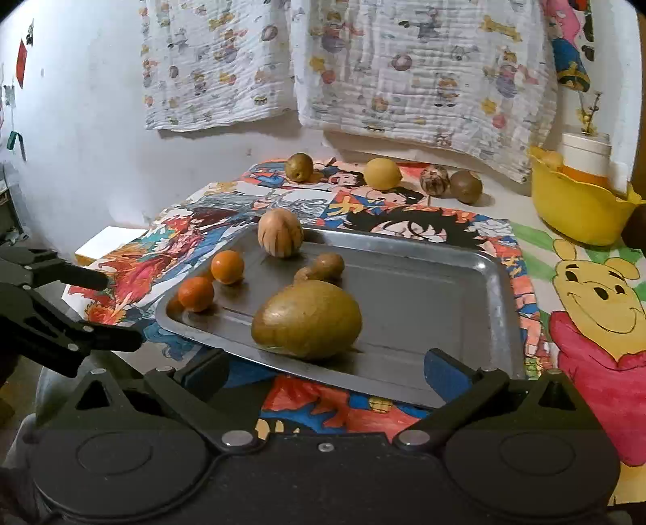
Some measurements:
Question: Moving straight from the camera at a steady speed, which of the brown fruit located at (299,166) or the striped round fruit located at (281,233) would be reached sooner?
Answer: The striped round fruit

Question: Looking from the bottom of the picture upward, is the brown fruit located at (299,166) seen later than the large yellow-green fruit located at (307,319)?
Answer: Yes

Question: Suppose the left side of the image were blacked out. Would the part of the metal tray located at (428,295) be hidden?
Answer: No

